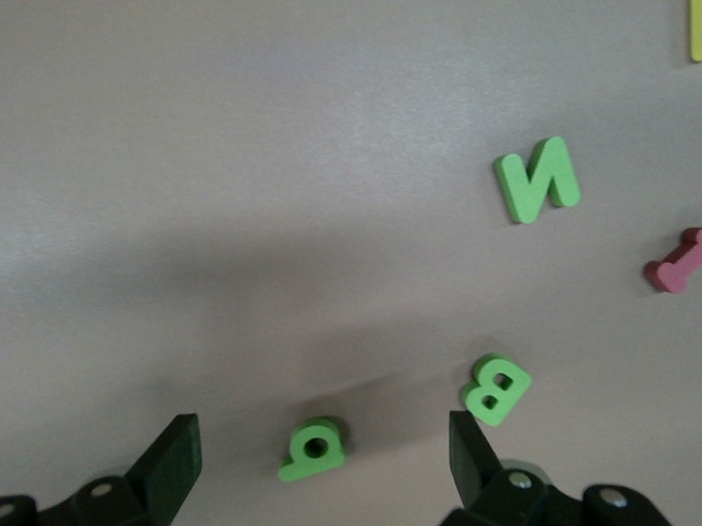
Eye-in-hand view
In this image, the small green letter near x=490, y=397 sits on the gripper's right.
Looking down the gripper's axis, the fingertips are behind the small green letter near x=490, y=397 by 1.6in.
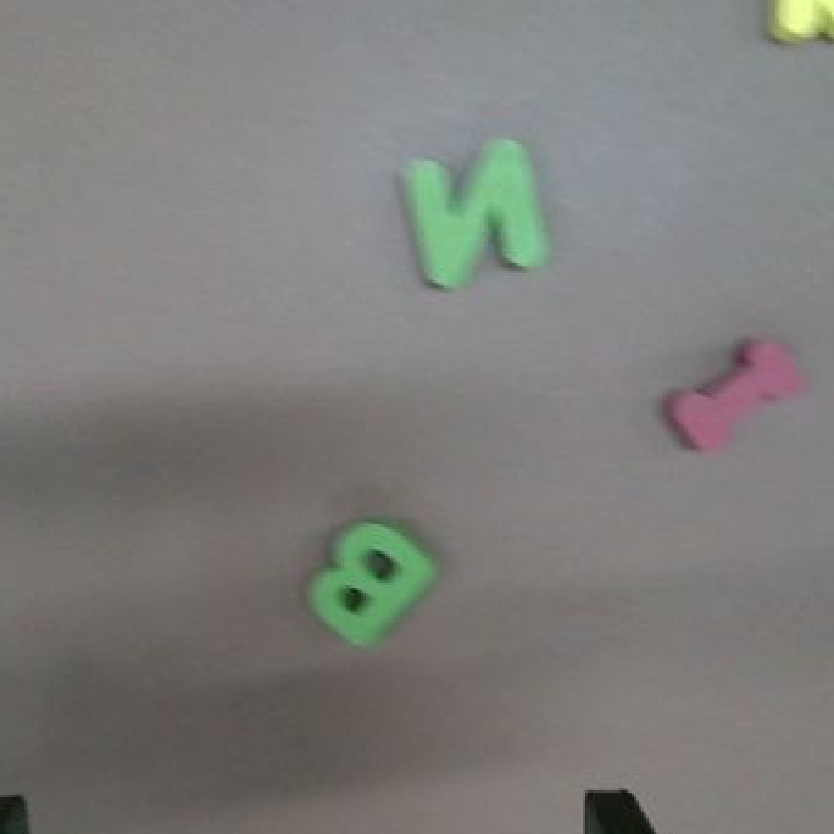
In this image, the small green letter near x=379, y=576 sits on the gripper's right.
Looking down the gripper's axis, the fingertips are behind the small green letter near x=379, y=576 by 3.7in.
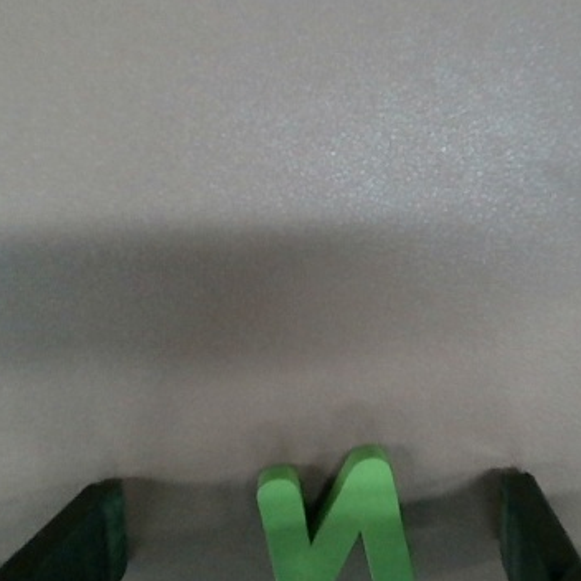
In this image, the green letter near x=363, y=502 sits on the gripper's right.
